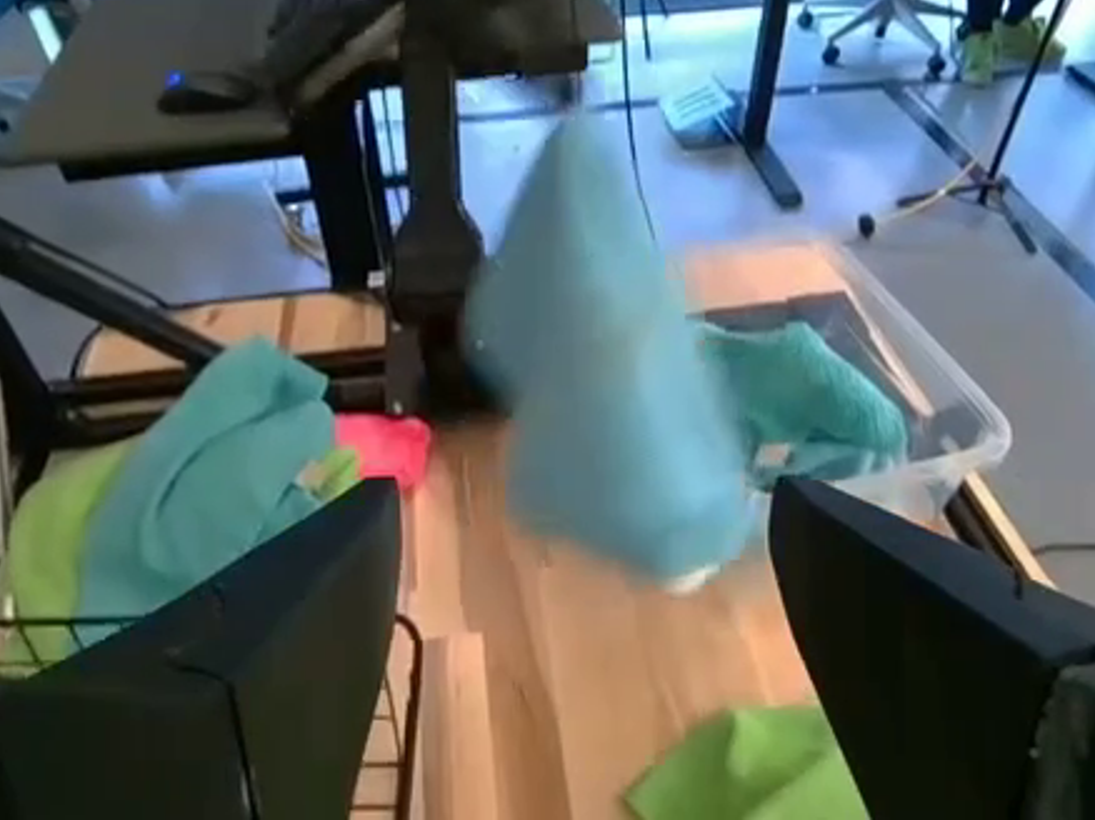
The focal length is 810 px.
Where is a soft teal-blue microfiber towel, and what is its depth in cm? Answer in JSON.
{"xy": [208, 493], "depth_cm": 57.1}
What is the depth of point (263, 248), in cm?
246.1
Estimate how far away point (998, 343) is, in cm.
207.3
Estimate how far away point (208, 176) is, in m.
2.797
